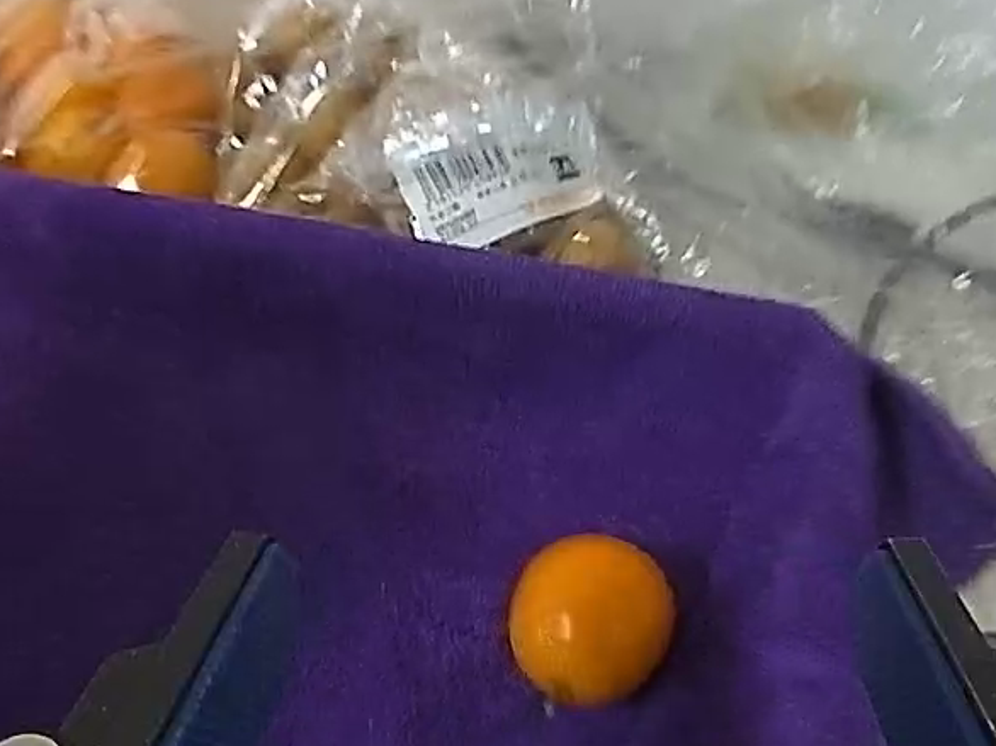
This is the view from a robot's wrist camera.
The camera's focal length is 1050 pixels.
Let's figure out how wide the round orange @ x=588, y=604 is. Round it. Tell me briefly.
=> Probably around 3 cm.
